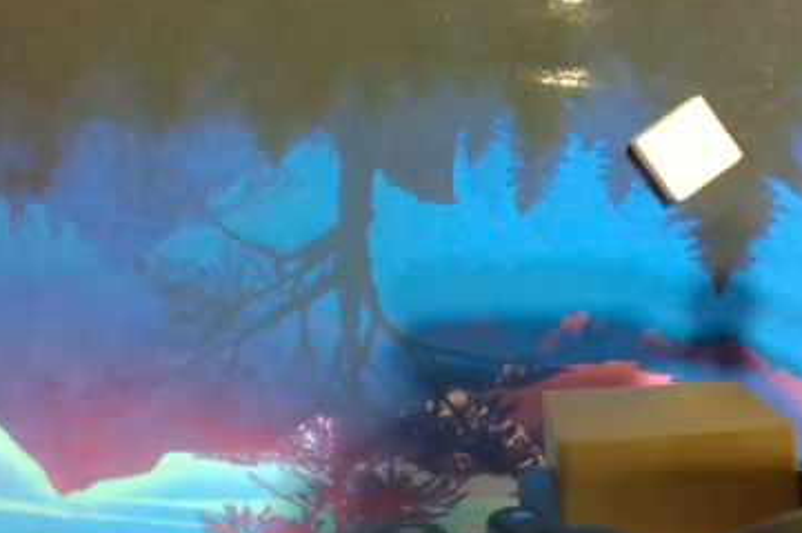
The estimated width of the small block at (689, 152) is 0.033 metres.
